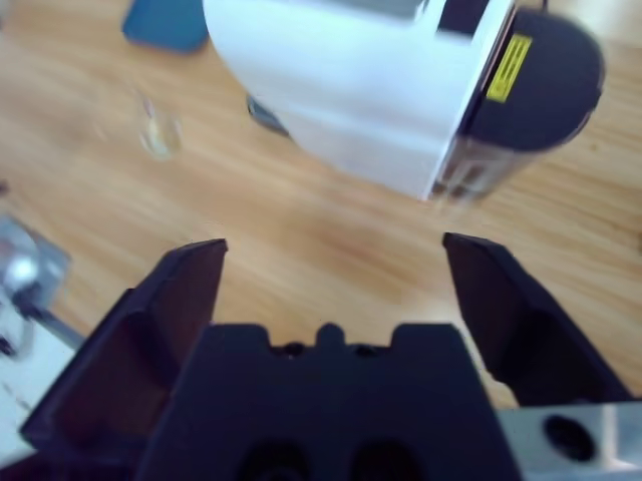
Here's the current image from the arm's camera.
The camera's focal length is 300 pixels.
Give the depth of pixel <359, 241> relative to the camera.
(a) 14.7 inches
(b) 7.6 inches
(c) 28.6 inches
a
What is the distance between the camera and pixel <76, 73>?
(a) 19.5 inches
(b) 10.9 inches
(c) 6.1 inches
a
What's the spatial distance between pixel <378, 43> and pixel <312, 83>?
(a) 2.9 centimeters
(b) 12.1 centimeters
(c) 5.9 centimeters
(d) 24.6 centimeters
c
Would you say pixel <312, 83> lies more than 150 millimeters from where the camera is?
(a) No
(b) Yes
b
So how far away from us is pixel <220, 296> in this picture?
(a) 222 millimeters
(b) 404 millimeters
b
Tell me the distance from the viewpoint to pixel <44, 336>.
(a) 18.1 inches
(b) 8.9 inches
a
